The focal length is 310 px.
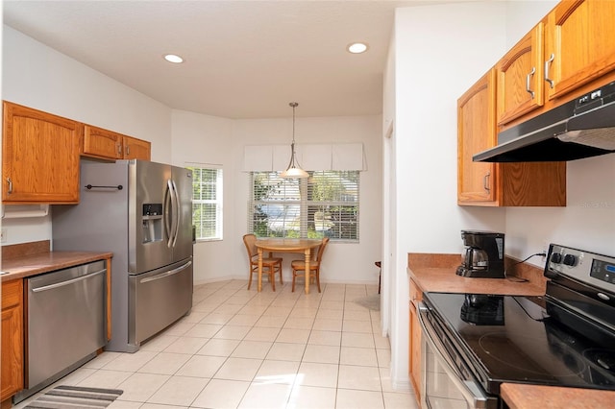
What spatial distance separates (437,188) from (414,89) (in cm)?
74

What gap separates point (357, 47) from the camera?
9.21 feet

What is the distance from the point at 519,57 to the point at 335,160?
3.63 metres

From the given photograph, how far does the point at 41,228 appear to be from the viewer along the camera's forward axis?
283cm

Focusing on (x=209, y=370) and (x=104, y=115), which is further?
(x=104, y=115)

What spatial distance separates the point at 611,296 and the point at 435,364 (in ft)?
2.45

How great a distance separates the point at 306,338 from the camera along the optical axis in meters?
3.08

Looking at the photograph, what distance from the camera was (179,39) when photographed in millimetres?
2703

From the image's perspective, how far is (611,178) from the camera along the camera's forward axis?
135cm

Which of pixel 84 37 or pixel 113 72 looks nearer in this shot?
pixel 84 37

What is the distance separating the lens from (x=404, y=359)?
2248 millimetres

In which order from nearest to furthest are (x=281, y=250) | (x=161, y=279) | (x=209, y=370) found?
1. (x=209, y=370)
2. (x=161, y=279)
3. (x=281, y=250)

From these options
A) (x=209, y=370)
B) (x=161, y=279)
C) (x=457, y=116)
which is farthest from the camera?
(x=161, y=279)

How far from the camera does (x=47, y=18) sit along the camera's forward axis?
242cm

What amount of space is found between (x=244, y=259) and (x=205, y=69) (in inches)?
125

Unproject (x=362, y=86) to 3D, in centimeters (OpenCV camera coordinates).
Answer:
(68, -145, 377)

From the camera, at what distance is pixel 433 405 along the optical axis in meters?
1.47

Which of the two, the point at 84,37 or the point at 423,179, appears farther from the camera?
the point at 84,37

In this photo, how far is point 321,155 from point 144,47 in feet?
9.60

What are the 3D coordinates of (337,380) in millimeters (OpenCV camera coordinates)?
(232, 1353, 2355)

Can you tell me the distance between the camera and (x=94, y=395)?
219 centimetres

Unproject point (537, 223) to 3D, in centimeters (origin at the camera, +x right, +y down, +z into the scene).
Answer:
(138, 11, 184)

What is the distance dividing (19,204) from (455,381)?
312 cm
